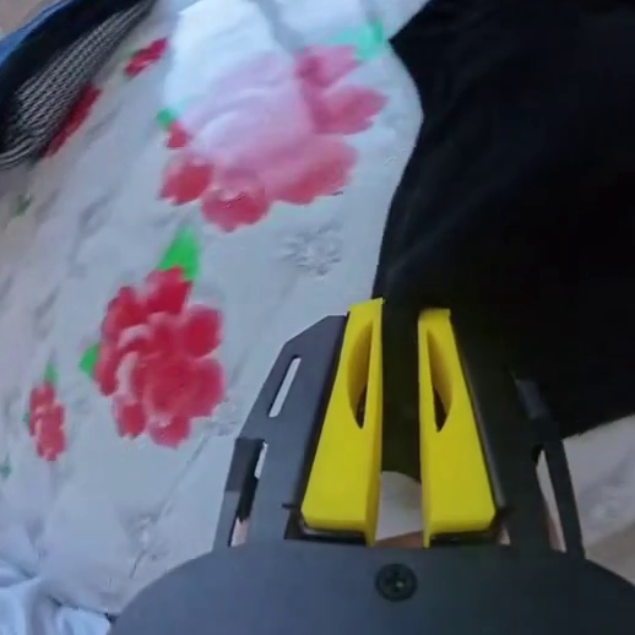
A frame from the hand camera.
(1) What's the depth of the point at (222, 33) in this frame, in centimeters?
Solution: 32.1
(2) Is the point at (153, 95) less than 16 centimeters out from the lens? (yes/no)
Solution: no
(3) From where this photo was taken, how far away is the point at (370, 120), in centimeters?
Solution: 22.8
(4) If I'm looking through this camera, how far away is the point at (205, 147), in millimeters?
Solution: 272
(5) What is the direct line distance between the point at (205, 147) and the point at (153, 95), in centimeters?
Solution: 14.8
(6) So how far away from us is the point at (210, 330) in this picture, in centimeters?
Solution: 22.9
